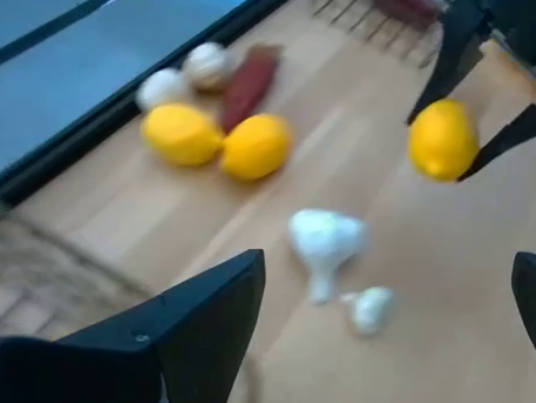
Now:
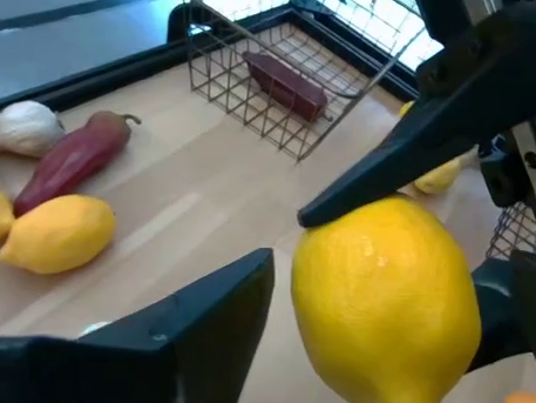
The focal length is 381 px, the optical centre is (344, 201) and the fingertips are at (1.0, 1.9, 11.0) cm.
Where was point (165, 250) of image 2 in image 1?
[329, 154]
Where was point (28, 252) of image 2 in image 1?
[242, 161]
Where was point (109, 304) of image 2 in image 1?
[299, 200]
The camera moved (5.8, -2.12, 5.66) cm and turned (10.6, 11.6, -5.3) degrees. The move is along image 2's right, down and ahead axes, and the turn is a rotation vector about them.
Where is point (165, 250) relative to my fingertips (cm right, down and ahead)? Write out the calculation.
In image 1: (329, 154)
Lens distortion: small
With the camera's turn undone = (329, 154) rotated by (-10.6, -11.6, 5.3) degrees = (252, 220)
Shift in x = 252 − 165 = 87 px
Pixels from centre = 252 − 344 = -92 px
Depth = (focal length × move right − pixels from centre × move ahead) ÷ shift = (381 × 5.8 − (-92) × 5.66) ÷ 87 = (2209.8 − (-520.72)) ÷ 87 = 2730.52 ÷ 87 = 31.4 cm
Right of the camera = (x − centre x) × depth ÷ focal length = (165 − 344) × 31.4 ÷ 381 = -14.8 cm
Down from the camera = (y − centre y) × depth ÷ focal length = (250 − 201) × 31.4 ÷ 381 = 4.0 cm
From the fingertips = (right, down, depth) − fingertips = (-14.8, 4.0, 31.4) − (1.0, 1.9, 11.0) = (-15.8, 2.1, 20.4) cm
Is that point where the fingertips would close? no
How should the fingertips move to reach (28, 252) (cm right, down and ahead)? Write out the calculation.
In image 1: (242, 161)
Lens distortion: small
With the camera's turn undone = (242, 161) rotated by (-10.6, -11.6, 5.3) degrees = (155, 218)
Shift in x = 155 − 28 = 127 px
Pixels from centre = 155 − 344 = -189 px
Depth = (focal length × move right − pixels from centre × move ahead) ÷ shift = (381 × 5.8 − (-189) × 5.66) ÷ 127 = (2209.8 − (-1069.74)) ÷ 127 = 3279.54 ÷ 127 = 25.8 cm
Right of the camera ≈ -21.7 cm
Down from the camera ≈ 3.5 cm
From the fingertips = (right, down, depth) − fingertips = (-21.7, 3.5, 25.8) − (1.0, 1.9, 11.0) = (-22.7, 1.6, 14.8) cm
Is that point where the fingertips would close? no
